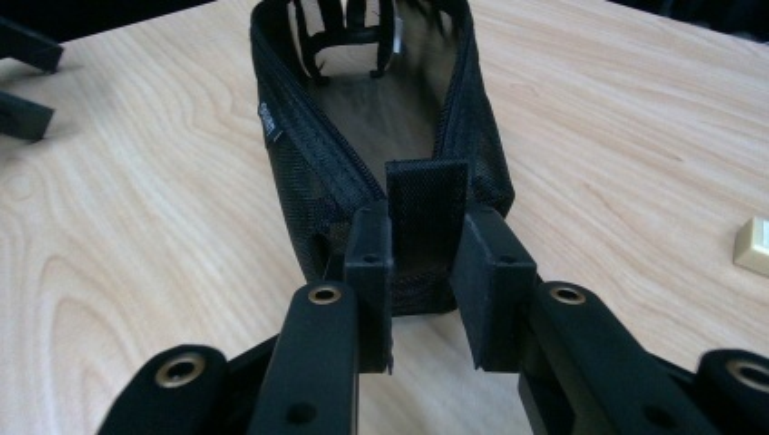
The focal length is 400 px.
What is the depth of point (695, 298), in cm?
16.0
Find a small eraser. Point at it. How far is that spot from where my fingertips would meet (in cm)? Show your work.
Where the fingertips would meet: pixel (415, 240), depth ≈ 11.2 cm
Small eraser: pixel (751, 241), depth ≈ 16.4 cm
Forward = object depth - fingertip depth = 16.4 - 11.2 = 5.2 cm
Right of the fingertips ≈ 14.5 cm
Down from the fingertips ≈ 0.4 cm
Total distance = √(forward² + right² + down²) = √(5.2² + 14.5² + 0.4²) = 15.4 cm
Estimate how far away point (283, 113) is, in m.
0.12
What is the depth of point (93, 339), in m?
0.15
